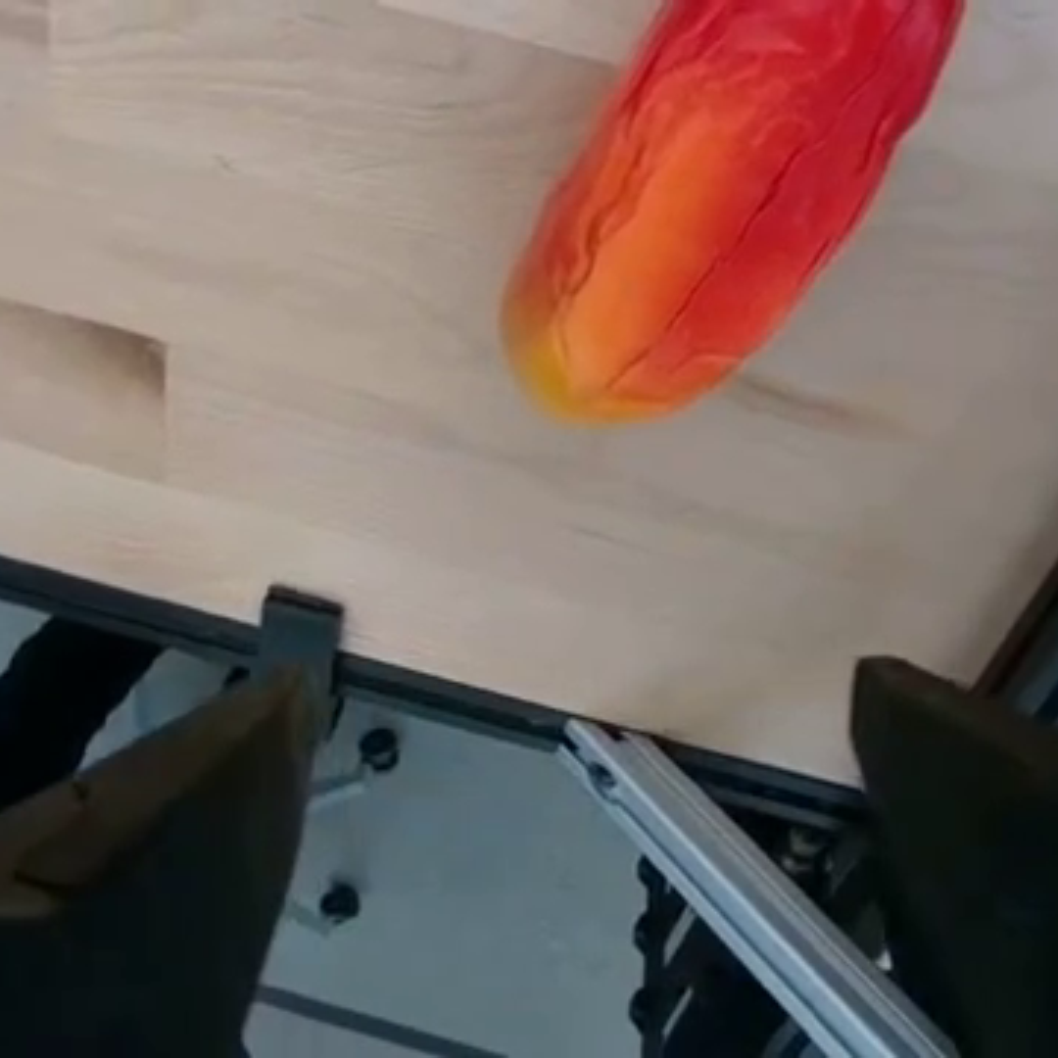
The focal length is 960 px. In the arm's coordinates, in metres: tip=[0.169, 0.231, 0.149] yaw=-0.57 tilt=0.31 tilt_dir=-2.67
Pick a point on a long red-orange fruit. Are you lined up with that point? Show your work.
Long red-orange fruit: at (709, 201)
Going straight down, the gripper lands at: (625, 335)
Gap right in the image ≈ 0.013 m
Gap up in the image ≈ 0.026 m
Image right, in the arm's axes = (cos(yaw), sin(yaw)) = (cos(-0.57), sin(-0.57)) = (0.842, -0.540)
Image up, in the arm's axes = (-sin(yaw), cos(yaw)) = (0.540, 0.842)
Move = gap right × image right + gap up × image up = 0.013 × (0.842, -0.540) + 0.026 × (0.540, 0.842) = (0.025, 0.015) m
Goal = tip + move = (0.169, 0.231) + (0.025, 0.015) = (0.194, 0.246) m
Length of the move = √(0.025² + 0.015²) = 0.029 m
Lined up (within 0.02 m)? 0.029 ≥ 0.02, so no
